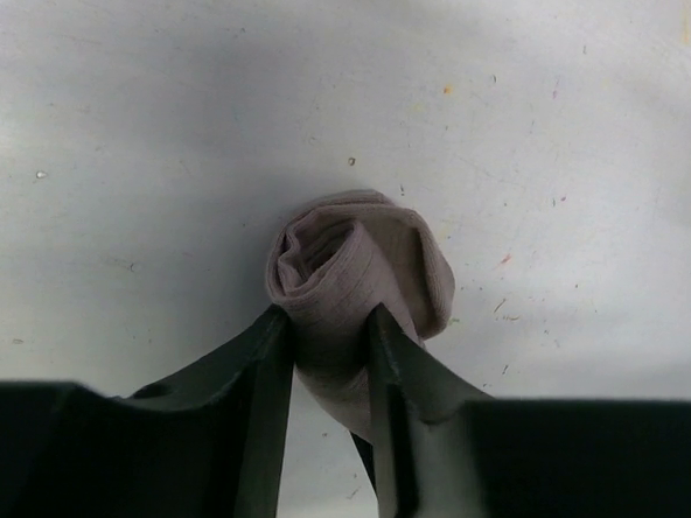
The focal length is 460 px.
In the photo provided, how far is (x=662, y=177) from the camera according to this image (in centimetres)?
25.6

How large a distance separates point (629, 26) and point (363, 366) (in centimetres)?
18.2

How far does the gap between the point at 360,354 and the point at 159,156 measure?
0.268ft

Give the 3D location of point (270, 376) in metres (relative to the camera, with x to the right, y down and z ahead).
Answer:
(-0.016, 0.025, 0.096)

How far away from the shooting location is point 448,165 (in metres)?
0.176

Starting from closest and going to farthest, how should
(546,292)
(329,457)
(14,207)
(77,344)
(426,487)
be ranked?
(426,487), (14,207), (77,344), (329,457), (546,292)

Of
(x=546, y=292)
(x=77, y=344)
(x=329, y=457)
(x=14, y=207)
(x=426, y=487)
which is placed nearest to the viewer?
(x=426, y=487)

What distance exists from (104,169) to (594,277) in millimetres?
260

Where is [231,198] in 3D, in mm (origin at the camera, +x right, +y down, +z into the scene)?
(-35, -18, 140)

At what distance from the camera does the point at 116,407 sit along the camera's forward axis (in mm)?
41

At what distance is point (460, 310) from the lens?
219 millimetres

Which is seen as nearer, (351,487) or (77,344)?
(77,344)

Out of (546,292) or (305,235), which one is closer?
(305,235)

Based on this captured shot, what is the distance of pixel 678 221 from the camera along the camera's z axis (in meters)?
0.288

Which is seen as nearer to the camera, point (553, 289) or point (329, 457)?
point (329, 457)

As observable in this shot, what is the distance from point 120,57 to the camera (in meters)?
0.110

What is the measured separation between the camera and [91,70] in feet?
0.357

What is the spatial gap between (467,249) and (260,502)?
0.143m

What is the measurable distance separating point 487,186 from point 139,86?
13.5cm

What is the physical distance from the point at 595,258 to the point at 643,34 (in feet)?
0.385

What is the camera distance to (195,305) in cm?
15.0

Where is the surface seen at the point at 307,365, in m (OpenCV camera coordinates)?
(-0.012, 0.033, 0.142)

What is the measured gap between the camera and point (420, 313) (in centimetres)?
17.7
